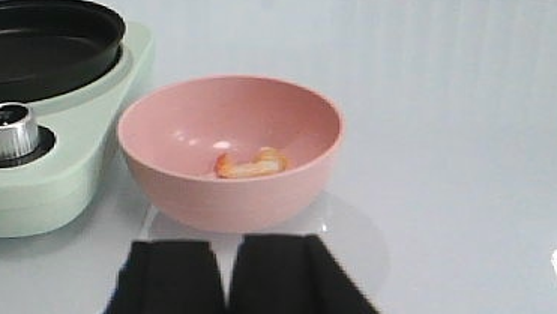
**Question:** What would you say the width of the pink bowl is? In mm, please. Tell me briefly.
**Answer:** Close to 117 mm.

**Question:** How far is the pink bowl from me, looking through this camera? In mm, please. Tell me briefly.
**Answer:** I'd estimate 471 mm.

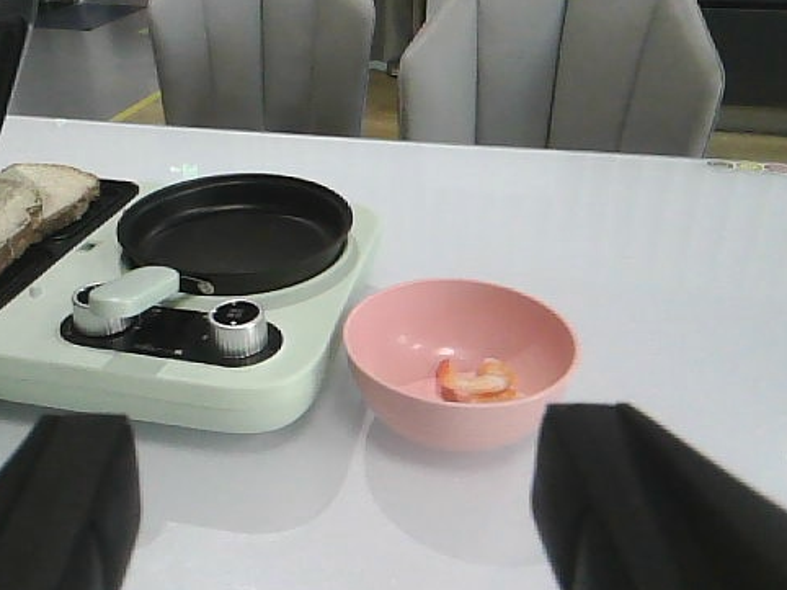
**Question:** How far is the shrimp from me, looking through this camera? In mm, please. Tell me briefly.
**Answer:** I'd estimate 471 mm.

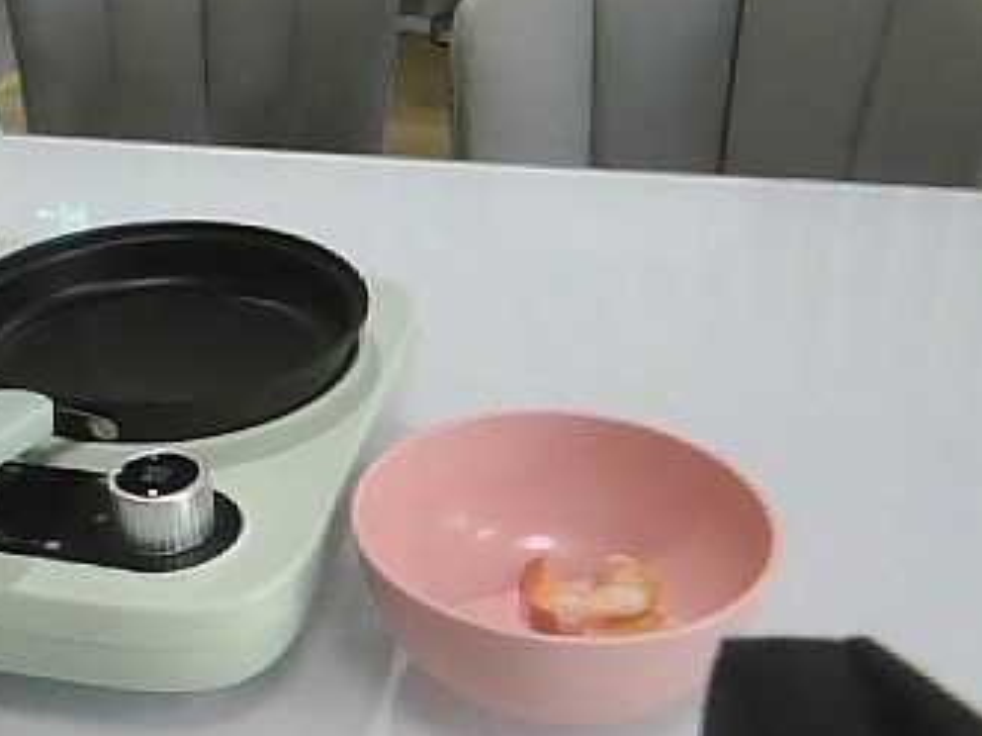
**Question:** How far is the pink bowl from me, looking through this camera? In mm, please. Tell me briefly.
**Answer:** I'd estimate 509 mm.

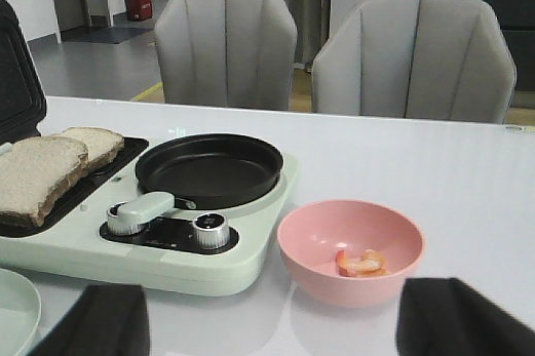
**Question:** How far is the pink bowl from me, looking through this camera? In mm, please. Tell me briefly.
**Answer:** I'd estimate 512 mm.

